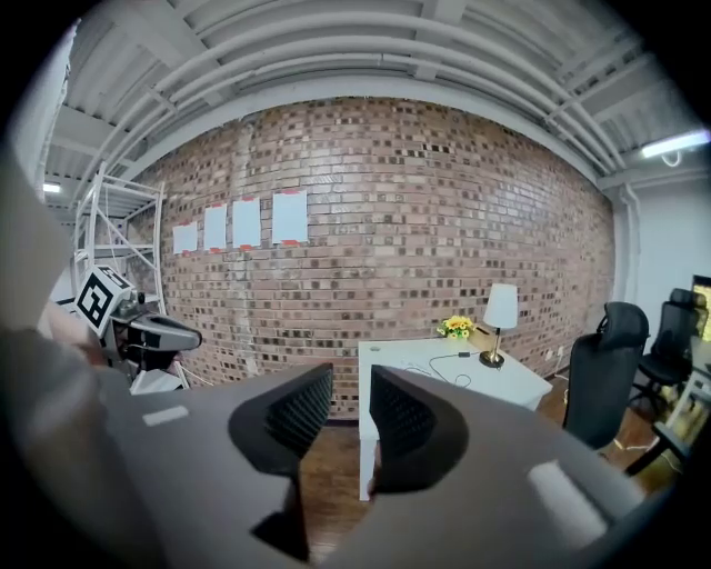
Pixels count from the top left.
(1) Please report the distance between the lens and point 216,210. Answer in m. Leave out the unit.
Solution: 0.877
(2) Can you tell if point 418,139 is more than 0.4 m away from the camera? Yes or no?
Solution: Yes
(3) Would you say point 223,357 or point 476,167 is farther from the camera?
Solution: point 223,357
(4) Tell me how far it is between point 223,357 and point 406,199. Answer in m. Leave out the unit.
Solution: 1.653
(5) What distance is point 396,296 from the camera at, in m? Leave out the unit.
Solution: 0.942
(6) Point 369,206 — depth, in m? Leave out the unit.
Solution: 0.879
